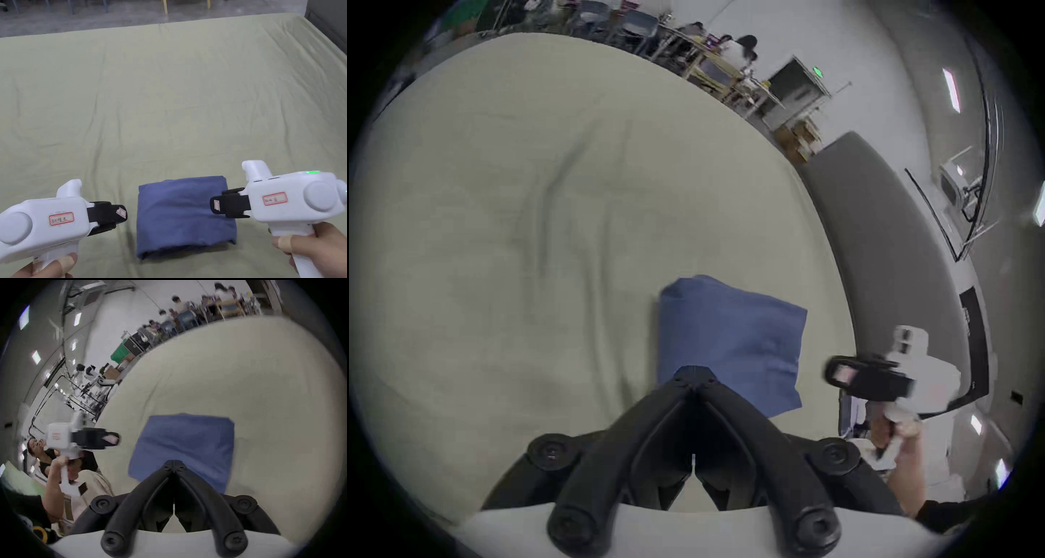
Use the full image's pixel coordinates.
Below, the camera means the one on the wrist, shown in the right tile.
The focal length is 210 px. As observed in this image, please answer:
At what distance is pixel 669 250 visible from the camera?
0.26 meters

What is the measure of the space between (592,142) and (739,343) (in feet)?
1.18

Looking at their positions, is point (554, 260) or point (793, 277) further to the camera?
point (793, 277)

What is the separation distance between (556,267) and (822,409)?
0.57m

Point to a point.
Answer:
(692,372)

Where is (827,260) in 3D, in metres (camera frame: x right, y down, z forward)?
(0.526, -0.081, 0.723)

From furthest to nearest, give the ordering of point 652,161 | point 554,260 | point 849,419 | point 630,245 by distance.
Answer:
point 849,419, point 652,161, point 630,245, point 554,260

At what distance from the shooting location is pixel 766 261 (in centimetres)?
39.9

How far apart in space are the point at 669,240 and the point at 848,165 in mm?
1192

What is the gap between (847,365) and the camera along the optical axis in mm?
181

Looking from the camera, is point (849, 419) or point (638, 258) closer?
point (638, 258)

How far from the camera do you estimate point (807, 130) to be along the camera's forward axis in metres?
4.05

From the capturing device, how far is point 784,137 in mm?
4319

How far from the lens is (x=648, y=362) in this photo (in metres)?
0.19

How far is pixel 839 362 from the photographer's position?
0.623 ft

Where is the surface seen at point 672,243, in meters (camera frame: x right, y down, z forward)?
(-0.032, -0.048, 0.265)

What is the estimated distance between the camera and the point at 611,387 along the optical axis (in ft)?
0.53

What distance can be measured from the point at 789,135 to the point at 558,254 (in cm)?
608.0
